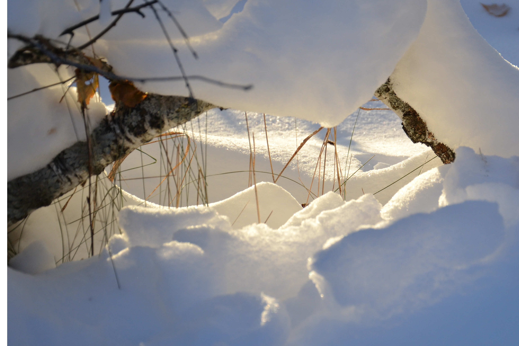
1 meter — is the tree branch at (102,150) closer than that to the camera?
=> Yes
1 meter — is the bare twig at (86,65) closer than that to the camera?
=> Yes
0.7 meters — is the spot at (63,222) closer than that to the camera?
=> No
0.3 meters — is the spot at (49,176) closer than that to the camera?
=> No
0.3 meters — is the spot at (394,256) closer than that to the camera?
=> No
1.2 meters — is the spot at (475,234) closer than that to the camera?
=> Yes
